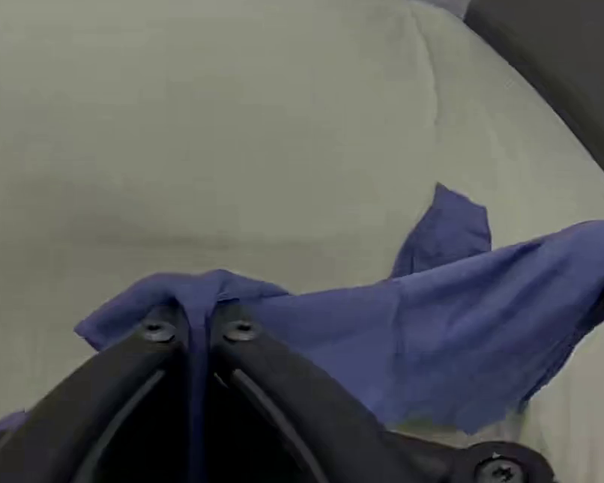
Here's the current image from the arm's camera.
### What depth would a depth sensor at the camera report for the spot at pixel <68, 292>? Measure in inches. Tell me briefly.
About 11.5 inches.

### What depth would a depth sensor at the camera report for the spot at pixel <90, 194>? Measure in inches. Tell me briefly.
About 13.6 inches.

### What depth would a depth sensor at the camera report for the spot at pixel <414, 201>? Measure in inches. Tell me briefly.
About 20.6 inches.

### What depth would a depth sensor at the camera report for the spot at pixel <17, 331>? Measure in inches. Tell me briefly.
About 10.1 inches.

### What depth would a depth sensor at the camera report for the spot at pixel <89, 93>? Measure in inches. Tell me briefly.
About 16.3 inches.

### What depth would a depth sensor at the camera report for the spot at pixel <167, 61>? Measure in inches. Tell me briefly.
About 19.9 inches.

